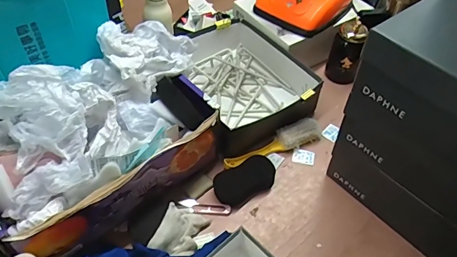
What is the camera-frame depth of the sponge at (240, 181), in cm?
77.6
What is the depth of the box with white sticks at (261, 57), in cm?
93.6
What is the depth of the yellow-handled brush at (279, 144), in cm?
83.0
